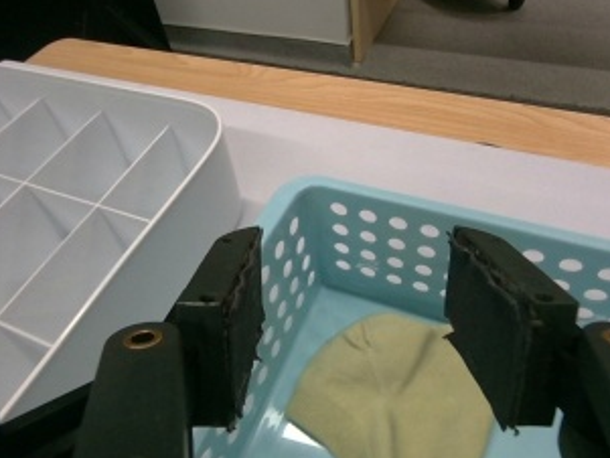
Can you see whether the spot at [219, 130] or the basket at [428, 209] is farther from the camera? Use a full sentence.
Depth comparison of the spot at [219, 130] and the basket at [428, 209]: the farther is the spot at [219, 130].
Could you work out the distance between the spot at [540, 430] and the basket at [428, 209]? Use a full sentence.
The straight-line distance between the spot at [540, 430] and the basket at [428, 209] is 5 in.
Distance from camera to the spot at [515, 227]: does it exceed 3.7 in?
Yes.
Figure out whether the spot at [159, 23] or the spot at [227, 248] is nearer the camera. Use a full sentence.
Comparing the spot at [227, 248] with the spot at [159, 23], the nearer to the camera is the spot at [227, 248].
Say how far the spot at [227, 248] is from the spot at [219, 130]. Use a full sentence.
The direct distance between the spot at [227, 248] and the spot at [219, 130] works out to 7 in.
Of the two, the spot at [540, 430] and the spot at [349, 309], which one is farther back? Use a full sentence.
For the spot at [540, 430] versus the spot at [349, 309], the deeper object is the spot at [349, 309].
